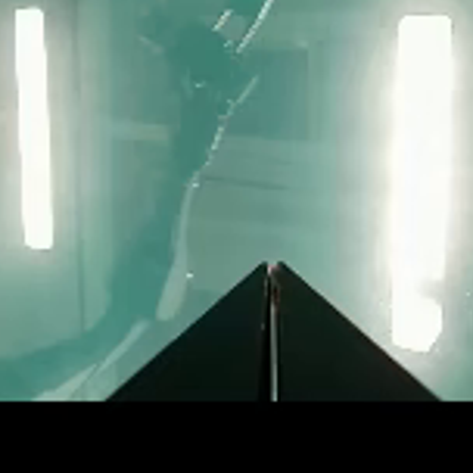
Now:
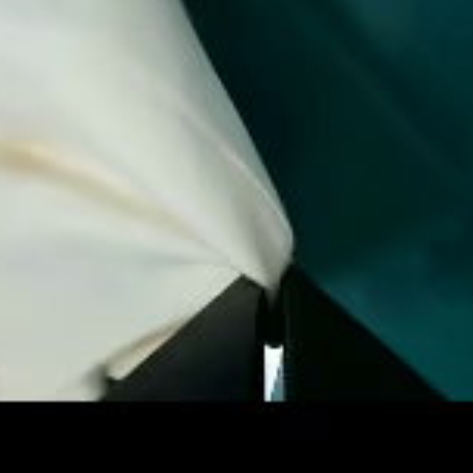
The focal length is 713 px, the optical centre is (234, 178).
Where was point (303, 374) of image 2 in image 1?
on the gripper
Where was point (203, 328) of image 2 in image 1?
on the gripper
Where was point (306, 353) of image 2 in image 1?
on the gripper
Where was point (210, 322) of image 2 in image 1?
on the gripper
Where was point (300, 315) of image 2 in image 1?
on the gripper
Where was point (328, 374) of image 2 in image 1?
on the gripper
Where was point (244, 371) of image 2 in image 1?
on the gripper
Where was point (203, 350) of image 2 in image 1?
on the gripper
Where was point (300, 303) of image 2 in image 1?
on the gripper
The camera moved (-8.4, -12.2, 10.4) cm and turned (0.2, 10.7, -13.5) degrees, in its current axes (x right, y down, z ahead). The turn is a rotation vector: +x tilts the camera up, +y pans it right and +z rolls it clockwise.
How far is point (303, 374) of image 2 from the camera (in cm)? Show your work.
Match in image 1: it moves with the camera, so can't triangulate
Depth ≈ 11.6 cm
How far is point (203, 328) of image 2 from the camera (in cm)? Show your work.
Match in image 1: it moves with the camera, so can't triangulate
Depth ≈ 12.9 cm
